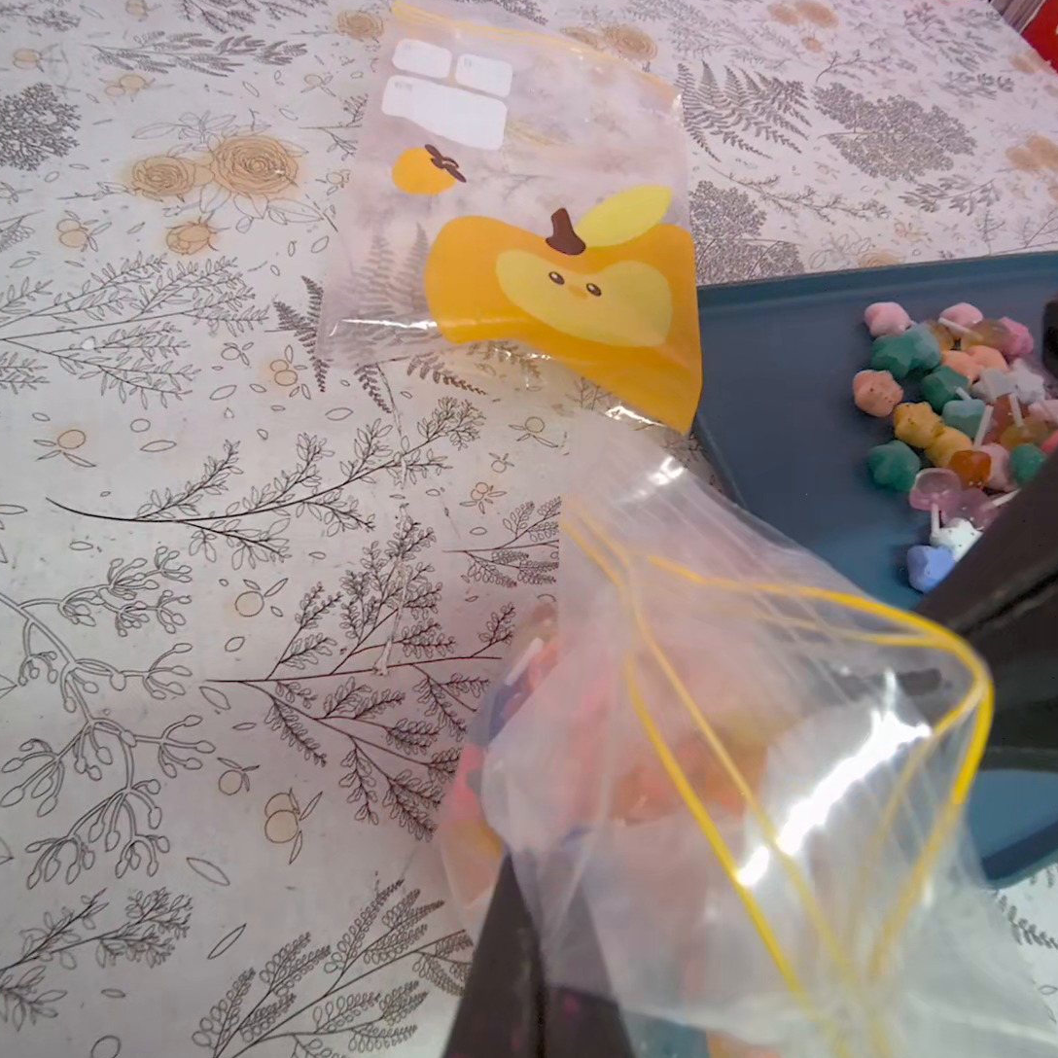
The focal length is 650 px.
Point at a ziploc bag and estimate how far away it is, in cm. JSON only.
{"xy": [517, 195], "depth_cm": 35.1}
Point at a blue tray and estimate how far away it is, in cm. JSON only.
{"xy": [783, 434], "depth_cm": 30.8}
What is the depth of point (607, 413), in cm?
29.7
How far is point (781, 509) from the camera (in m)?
0.287
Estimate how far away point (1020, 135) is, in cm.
52.8
